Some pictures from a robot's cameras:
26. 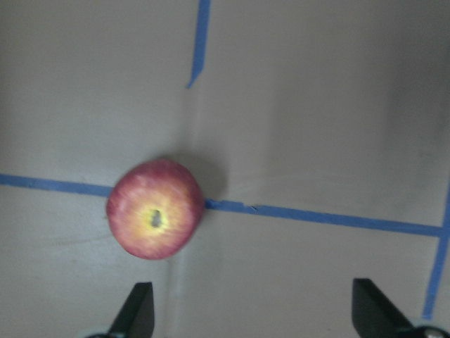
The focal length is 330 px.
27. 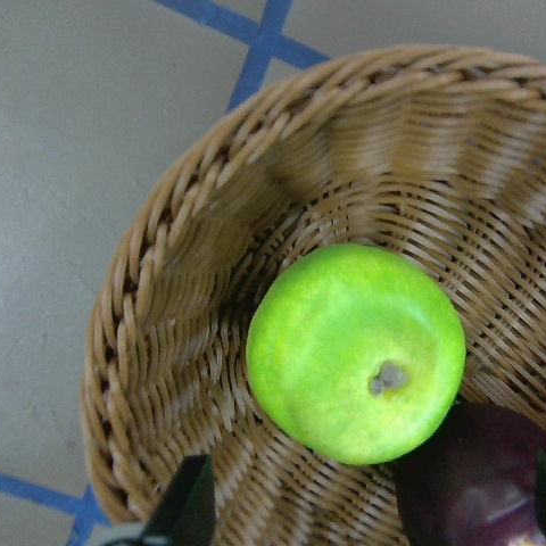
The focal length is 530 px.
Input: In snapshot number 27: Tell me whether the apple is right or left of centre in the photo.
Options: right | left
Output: right
